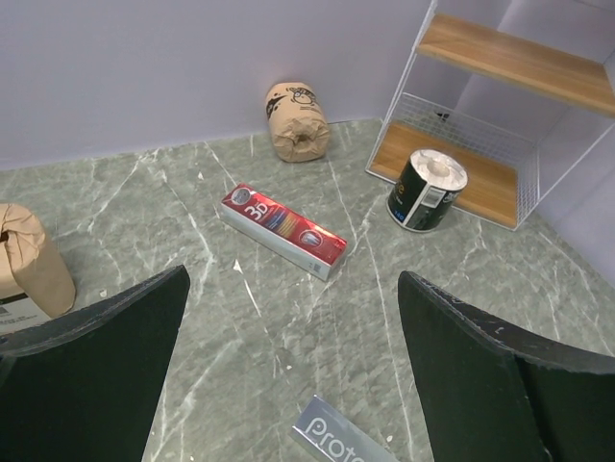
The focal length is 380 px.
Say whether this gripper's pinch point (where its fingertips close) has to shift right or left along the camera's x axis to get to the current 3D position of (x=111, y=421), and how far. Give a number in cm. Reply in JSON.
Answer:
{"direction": "left", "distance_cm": 4.3}

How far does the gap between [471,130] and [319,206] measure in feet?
1.599

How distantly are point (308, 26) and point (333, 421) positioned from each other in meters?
0.606

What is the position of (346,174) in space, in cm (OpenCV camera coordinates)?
(7.6, -11.1, 71.5)

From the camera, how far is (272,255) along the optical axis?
568 mm

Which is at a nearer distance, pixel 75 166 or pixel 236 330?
pixel 236 330

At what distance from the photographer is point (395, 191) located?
0.645 m

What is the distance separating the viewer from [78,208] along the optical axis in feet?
1.839

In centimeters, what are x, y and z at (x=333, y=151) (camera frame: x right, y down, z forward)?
(5.5, -16.3, 75.3)

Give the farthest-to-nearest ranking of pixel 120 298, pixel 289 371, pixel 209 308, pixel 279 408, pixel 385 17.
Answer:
pixel 385 17, pixel 209 308, pixel 289 371, pixel 279 408, pixel 120 298

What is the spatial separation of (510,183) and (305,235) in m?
0.488

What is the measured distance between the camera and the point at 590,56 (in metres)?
0.653

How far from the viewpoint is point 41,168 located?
59.7 centimetres

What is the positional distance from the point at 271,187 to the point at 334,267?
196 mm

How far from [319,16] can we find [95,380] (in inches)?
26.98

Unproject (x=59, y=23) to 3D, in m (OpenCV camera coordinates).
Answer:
(-0.322, -0.273, 0.485)

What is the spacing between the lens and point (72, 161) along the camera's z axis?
0.618 meters

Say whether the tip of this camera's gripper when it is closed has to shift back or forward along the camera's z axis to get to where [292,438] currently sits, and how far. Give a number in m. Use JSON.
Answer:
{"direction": "forward", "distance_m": 0.267}

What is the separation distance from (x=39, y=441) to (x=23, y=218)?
1.383ft

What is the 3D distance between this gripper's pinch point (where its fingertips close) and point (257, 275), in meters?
0.400

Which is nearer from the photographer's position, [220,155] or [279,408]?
[279,408]

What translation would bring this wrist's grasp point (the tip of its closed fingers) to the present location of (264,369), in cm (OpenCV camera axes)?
(-4.5, 14.8, 31.0)

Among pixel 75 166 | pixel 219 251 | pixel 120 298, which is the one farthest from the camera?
pixel 75 166

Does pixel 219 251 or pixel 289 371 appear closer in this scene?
pixel 289 371

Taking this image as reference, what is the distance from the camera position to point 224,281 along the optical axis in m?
0.526

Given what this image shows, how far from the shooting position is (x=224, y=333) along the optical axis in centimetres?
47.9

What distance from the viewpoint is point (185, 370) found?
1.451ft
